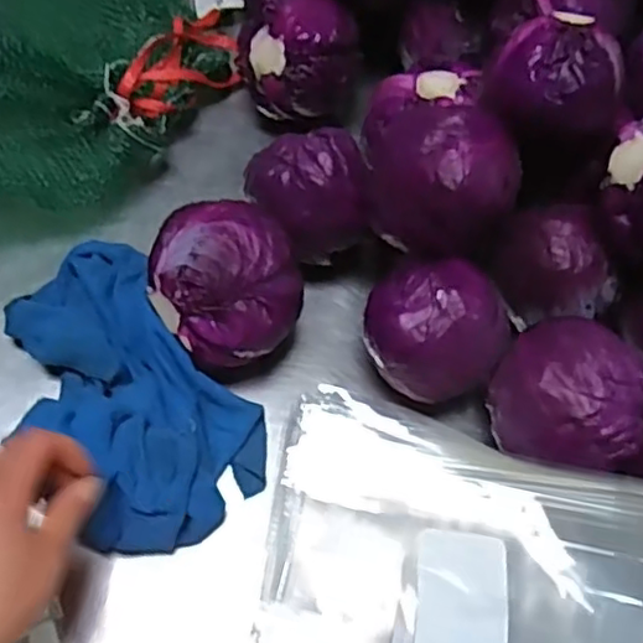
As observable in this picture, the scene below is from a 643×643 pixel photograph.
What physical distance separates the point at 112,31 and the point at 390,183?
347 mm

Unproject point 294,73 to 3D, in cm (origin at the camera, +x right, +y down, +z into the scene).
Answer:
(-2.3, -21.1, 64.6)

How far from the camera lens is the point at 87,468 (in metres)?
0.470

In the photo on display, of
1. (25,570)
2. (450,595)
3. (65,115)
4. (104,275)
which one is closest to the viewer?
(25,570)

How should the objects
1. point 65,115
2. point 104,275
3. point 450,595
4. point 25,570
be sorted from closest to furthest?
1. point 25,570
2. point 450,595
3. point 104,275
4. point 65,115

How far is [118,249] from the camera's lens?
596 millimetres

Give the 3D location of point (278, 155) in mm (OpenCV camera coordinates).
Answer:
(-34, -129, 589)

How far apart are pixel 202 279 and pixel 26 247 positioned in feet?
0.712

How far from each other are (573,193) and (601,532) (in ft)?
0.878

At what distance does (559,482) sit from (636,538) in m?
0.060

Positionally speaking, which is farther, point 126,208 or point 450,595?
point 126,208

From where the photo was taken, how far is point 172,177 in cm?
70.2

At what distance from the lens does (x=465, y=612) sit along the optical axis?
1.653 feet

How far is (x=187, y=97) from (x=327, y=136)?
17.8cm

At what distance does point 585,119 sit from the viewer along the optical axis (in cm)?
53.3

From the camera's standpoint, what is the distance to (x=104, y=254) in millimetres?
590

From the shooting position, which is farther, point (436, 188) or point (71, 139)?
point (71, 139)

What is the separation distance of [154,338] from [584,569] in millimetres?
342

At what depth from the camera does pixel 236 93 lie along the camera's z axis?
2.433 ft

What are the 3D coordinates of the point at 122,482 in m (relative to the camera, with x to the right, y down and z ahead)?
(-0.133, 0.107, 0.498)

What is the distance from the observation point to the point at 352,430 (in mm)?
578

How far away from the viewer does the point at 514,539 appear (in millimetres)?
536

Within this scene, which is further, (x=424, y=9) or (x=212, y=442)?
(x=424, y=9)
